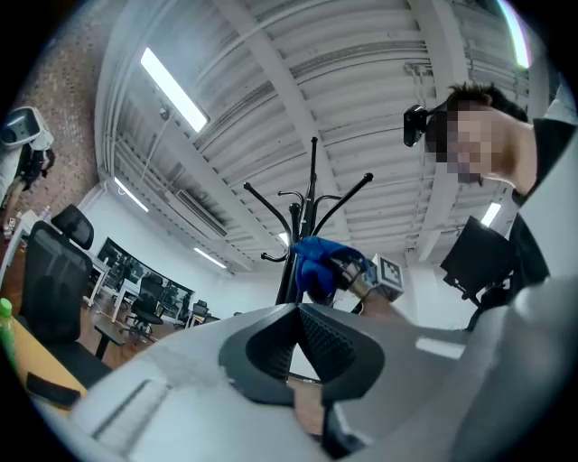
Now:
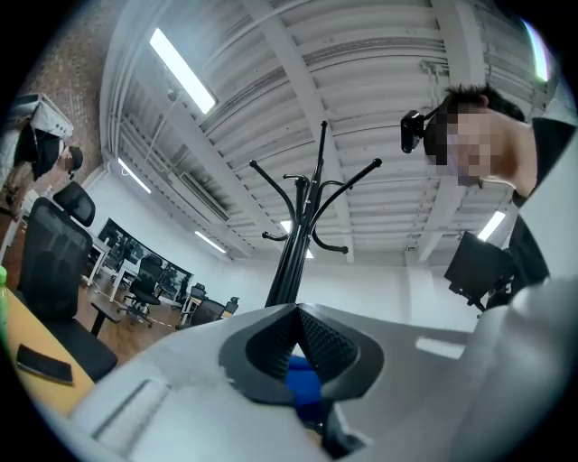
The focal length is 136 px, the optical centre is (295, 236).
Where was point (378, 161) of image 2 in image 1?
[370, 175]
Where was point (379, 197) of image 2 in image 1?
[374, 202]
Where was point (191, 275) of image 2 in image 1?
[192, 292]
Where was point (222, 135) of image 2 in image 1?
[216, 152]
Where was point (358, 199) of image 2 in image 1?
[354, 206]
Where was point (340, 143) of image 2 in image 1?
[331, 152]
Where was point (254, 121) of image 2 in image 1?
[246, 137]
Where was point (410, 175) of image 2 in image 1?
[403, 178]
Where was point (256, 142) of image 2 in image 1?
[249, 157]
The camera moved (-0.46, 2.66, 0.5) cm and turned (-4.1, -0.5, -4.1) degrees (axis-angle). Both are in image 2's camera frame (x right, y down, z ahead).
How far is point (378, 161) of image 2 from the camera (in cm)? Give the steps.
Match in image 1: (370, 175)
Lens distortion: too large to triangulate
Depth by eye ≈ 25.7 cm
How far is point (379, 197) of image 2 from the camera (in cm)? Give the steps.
Match in image 1: (374, 202)
Lens distortion: too large to triangulate
Depth by eye ≈ 192.1 cm
